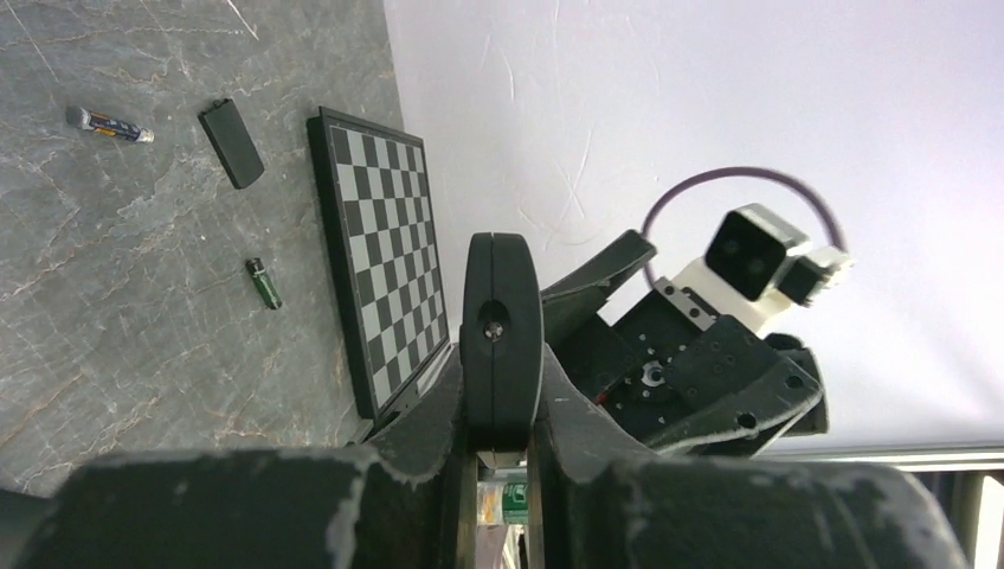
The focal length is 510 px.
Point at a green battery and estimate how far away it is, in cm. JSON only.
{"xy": [263, 283], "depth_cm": 38.3}
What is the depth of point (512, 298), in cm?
8.6
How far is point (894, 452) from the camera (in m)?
0.84
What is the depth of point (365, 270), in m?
0.53
